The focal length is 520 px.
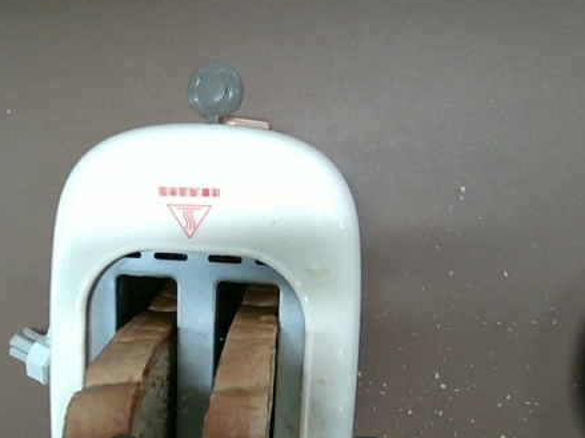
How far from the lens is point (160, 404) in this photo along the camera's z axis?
0.614 ft

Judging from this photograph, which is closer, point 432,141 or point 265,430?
point 265,430

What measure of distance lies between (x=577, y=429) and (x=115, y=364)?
328mm

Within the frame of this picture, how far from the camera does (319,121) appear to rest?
35.3cm

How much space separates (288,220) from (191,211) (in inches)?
1.46

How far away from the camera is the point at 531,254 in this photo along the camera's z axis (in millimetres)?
347

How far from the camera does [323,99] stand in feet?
1.156

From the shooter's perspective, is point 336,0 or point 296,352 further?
point 336,0

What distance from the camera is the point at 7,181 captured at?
14.48 inches

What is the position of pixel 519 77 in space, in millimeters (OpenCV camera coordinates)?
(146, -90, 344)

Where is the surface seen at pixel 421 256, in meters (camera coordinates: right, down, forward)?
(0.088, 0.026, 0.352)

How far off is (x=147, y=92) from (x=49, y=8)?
88 millimetres

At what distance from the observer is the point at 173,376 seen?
0.669 ft

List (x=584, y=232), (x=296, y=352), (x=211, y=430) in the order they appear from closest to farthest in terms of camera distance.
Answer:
(x=211, y=430) < (x=296, y=352) < (x=584, y=232)

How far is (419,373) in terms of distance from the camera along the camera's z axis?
355 mm

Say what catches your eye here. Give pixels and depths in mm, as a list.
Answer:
- toaster [319,285]: 194 mm

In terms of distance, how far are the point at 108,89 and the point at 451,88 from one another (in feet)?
0.756

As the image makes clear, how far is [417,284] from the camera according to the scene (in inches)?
13.90
